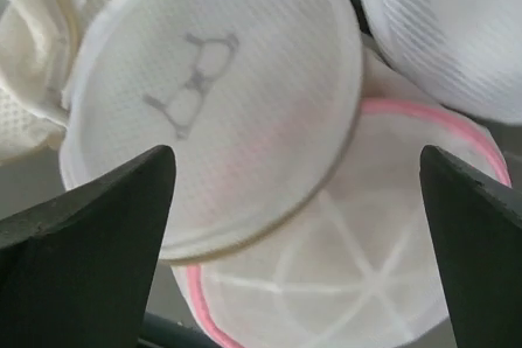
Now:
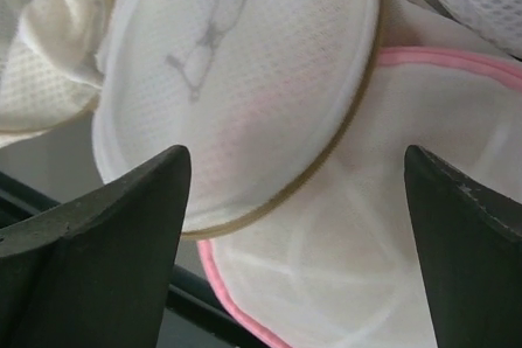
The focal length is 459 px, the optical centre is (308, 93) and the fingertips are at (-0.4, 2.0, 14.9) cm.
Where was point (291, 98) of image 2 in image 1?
[286, 138]
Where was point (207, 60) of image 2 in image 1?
[194, 102]
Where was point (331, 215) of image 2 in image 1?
[316, 238]
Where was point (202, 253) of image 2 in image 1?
[190, 279]
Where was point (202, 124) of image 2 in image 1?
[191, 161]
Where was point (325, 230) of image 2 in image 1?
[310, 251]
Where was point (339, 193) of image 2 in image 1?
[325, 218]
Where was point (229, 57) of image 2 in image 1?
[220, 101]
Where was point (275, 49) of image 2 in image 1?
[268, 97]
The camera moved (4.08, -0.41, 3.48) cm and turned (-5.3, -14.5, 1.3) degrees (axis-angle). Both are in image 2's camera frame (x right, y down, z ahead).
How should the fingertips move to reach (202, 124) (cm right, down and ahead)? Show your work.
Match in image 1: (191, 161)
Lens distortion: small
With the camera's turn undone = (191, 161) rotated by (5.3, 14.5, -1.3) degrees = (311, 118)
Shift in x = 311 - 202 = 109 px
Pixels from centre = 311 - 308 = 3 px
Depth = (focal length * move right - pixels from centre * move ahead) / shift = (459 * 4.08 - 3 * 3.48) / 109 = (1872.72 - 10.44) / 109 = 1862.28 / 109 = 17.1 cm
Right of the camera = (x - centre x) * depth / focal length = (202 - 308) * 17.1 / 459 = -3.9 cm
Down from the camera = (y - centre y) * depth / focal length = (124 - 93) * 17.1 / 459 = 1.2 cm
Offset = (right, down, depth) - fingertips = (-3.9, 1.2, 17.1) - (-0.4, 2.0, 14.9) = (-3.5, -0.8, 2.2) cm
Between the fingers? no
